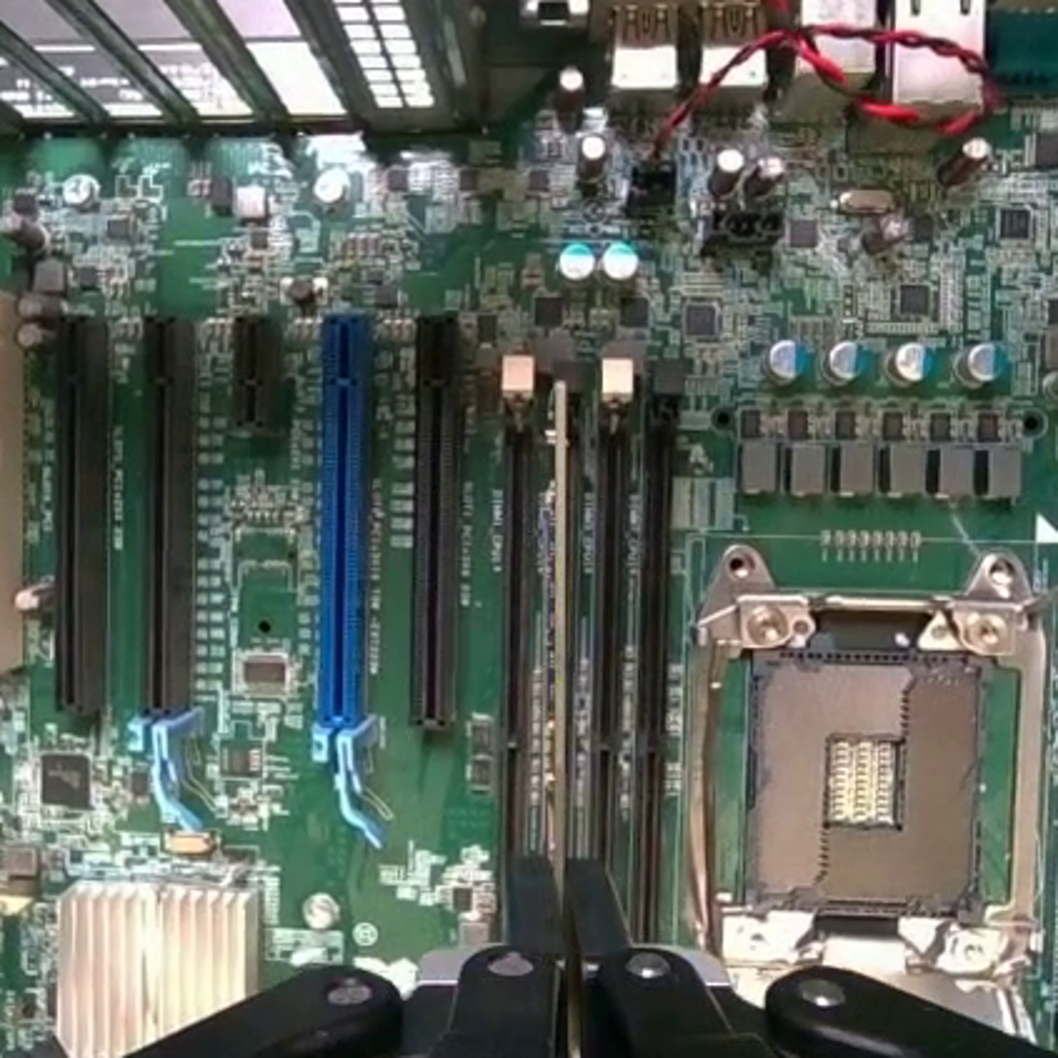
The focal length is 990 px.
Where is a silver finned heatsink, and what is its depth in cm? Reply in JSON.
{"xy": [156, 964], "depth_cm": 22.3}
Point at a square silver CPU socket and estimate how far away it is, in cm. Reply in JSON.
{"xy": [856, 776], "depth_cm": 21.7}
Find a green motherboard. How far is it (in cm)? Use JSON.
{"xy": [283, 636], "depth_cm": 22.6}
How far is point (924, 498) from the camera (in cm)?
21.5
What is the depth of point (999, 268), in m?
0.212
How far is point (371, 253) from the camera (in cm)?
22.2
